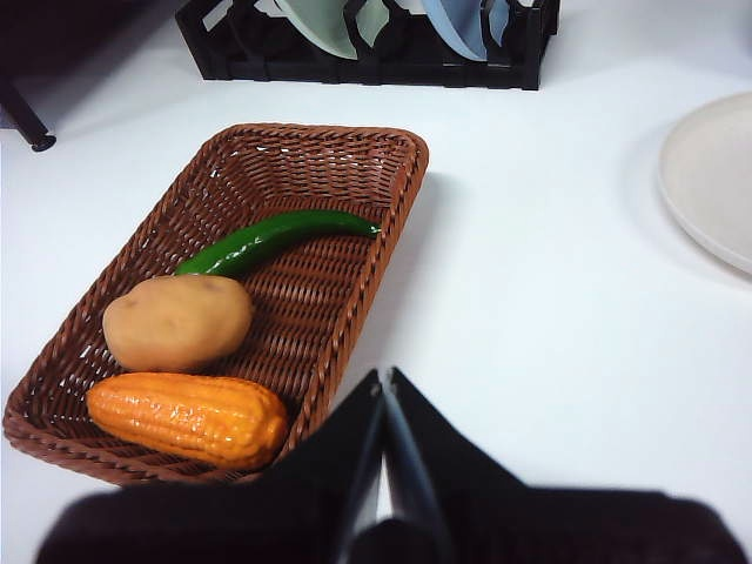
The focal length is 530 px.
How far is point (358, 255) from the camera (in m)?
0.416
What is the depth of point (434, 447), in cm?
9.0
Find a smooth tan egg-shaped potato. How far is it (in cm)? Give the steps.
Location: (173, 323)
Edges: (103, 323), (249, 323)
Apparent size = 249 - 103 = 146 px
Real size: about 9.0 cm
Distance = focal length * real size / apparent size = 530 * 9.0 / 146 = 32.7 cm
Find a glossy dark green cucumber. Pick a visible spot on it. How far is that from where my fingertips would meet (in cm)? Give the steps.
Where the fingertips would meet: at (384, 382), depth: about 13.4 cm
Glossy dark green cucumber: at (254, 243), depth: about 39.7 cm
Ahead = object depth - fingertip depth = 39.7 - 13.4 = 26.3 cm
Right of the fingertips: about -9.8 cm
Down from the fingertips: about -5.3 cm
Total distance = sqrt(ahead^2 + right^2 + down^2) = sqrt(26.3^2 + (-9.8)^2 + (-5.3)^2) = 28.6 cm
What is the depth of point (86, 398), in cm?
32.6
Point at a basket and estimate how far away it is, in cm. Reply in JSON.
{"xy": [256, 170], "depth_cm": 46.9}
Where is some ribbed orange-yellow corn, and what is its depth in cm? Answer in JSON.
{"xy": [226, 422], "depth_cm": 28.5}
